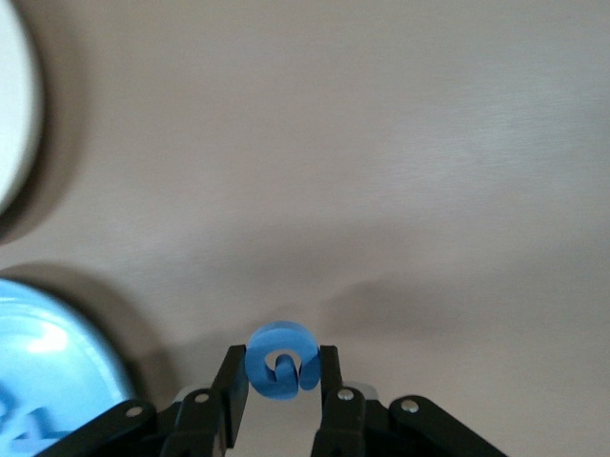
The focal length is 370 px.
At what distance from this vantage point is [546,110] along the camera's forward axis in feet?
0.61

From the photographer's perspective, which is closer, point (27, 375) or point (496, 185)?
point (496, 185)

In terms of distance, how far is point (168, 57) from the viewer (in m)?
0.22

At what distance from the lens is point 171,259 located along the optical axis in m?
0.22

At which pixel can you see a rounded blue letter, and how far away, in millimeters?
[281, 360], 151 millimeters

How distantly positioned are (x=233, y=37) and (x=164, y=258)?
13.6cm

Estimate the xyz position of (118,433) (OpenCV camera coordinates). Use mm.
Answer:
(-51, 55, 98)

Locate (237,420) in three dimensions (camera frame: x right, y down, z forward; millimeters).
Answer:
(-25, 69, 133)

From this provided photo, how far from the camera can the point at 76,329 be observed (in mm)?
224

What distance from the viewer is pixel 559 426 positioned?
19.5cm

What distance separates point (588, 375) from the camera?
0.19m

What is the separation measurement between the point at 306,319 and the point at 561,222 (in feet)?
0.48

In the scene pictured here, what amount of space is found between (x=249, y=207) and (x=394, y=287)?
0.09 metres

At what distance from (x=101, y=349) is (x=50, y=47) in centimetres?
19.0

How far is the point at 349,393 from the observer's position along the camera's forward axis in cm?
11.6

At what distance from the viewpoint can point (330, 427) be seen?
0.10 m

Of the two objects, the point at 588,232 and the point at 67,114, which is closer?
the point at 588,232
